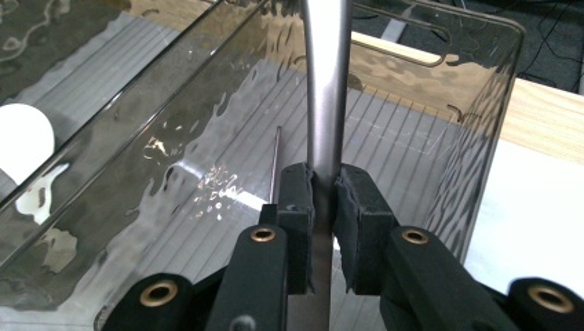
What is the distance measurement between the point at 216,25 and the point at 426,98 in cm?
16.6

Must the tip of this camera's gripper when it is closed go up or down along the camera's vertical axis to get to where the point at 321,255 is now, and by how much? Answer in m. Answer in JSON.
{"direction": "down", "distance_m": 0.022}

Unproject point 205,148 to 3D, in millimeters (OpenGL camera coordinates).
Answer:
(-58, 12, -204)

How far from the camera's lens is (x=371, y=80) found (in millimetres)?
248

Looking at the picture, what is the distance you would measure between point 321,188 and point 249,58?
147 mm

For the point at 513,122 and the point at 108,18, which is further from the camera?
the point at 108,18

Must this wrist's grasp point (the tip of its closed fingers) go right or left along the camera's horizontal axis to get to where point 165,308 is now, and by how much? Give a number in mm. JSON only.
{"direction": "left", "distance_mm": 31}

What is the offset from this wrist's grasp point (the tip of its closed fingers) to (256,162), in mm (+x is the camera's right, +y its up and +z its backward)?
(-34, 9, -108)

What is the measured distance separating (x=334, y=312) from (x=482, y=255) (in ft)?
0.319

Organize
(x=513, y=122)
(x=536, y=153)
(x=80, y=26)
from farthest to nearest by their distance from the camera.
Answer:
1. (x=80, y=26)
2. (x=513, y=122)
3. (x=536, y=153)

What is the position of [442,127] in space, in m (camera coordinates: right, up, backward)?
(0.117, 0.029, -0.230)

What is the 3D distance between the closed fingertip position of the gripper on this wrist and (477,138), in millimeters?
107

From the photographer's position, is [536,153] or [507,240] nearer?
[507,240]

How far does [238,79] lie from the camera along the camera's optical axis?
0.678ft

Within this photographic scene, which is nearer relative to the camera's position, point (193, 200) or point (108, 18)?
point (193, 200)

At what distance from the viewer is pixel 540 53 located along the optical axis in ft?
3.820

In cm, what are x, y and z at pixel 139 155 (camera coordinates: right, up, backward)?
(-7.8, 0.5, -15.4)

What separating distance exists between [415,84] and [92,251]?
24.1cm

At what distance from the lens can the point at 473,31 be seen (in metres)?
0.184

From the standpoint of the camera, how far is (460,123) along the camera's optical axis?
230 millimetres

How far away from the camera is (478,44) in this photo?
189mm

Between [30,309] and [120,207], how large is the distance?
7.4 centimetres

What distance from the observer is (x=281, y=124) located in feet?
0.773

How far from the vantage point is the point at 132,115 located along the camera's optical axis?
16.8 cm

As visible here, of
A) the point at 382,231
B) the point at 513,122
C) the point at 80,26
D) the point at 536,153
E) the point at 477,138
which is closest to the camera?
the point at 382,231

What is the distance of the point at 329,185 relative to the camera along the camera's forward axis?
94 millimetres

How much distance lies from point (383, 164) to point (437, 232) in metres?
0.068
